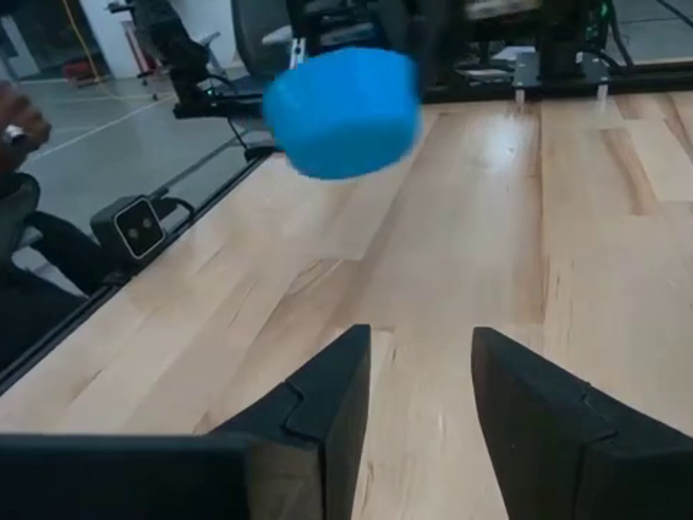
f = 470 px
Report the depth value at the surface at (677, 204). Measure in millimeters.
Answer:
Roughly 364 millimeters.
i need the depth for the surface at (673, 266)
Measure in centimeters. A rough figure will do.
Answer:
Roughly 31 centimeters.
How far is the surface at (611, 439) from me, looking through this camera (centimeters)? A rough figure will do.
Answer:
Roughly 6 centimeters.
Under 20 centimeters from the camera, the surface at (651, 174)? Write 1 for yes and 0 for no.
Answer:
0
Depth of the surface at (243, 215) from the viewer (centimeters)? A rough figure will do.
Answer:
Roughly 48 centimeters.
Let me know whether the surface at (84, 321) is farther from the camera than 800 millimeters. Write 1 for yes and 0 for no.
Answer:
0
